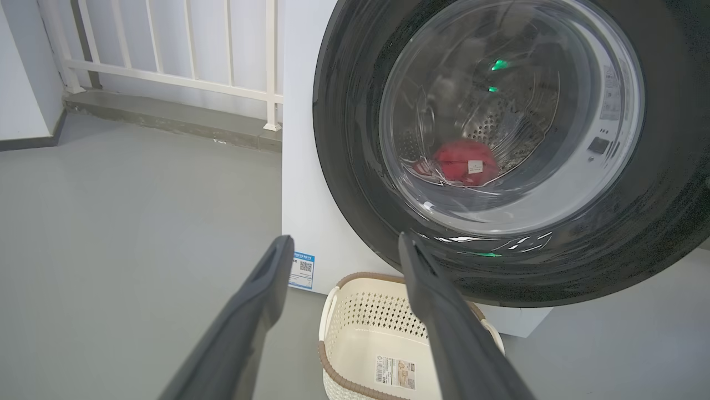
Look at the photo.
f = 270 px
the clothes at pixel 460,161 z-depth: 49 centimeters
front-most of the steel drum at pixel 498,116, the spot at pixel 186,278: the steel drum at pixel 498,116
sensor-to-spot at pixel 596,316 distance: 68 centimeters
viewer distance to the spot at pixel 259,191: 93 centimeters
